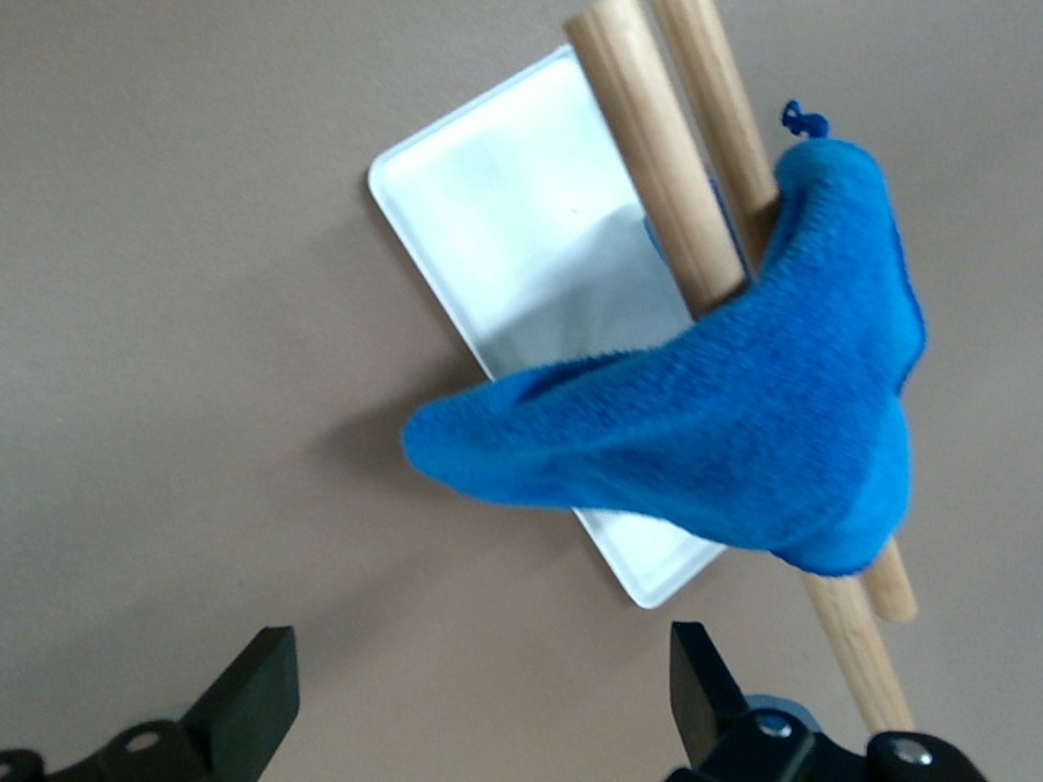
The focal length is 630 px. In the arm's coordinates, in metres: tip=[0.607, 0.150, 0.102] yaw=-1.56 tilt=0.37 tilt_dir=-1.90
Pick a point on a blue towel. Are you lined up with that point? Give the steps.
Blue towel: pixel (755, 432)
Spot straight below the gripper: (412, 498)
Offset right in the image ~ 0.055 m
Offset up in the image ~ 0.056 m
Image right, in the arm's axes = (cos(yaw), sin(yaw)) = (cos(-1.56), sin(-1.56)) = (0.011, -1.000)
Image up, in the arm's axes = (-sin(yaw), cos(yaw)) = (1.000, 0.011)
Move = offset right * image right + offset up * image up = 0.055 * (0.011, -1.000) + 0.056 * (1.000, 0.011) = (0.057, -0.054) m
Goal = tip + move = (0.607, 0.150) + (0.057, -0.054) = (0.664, 0.096) m
Length of the move = sqrt(0.057**2 + (-0.054)**2) = 0.079 m
Lined up (within 0.02 m)? 0.079 >= 0.02, so no
